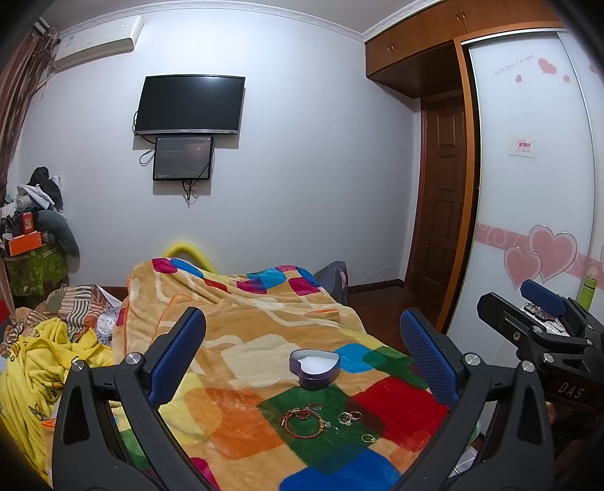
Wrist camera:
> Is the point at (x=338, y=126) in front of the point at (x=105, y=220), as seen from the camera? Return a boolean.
False
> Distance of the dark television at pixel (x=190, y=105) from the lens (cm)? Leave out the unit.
117
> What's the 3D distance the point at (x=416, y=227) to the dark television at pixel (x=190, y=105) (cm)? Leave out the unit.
219
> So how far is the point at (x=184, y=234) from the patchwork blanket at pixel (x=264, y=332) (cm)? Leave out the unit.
119
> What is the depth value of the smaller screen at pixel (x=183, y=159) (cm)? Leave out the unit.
125
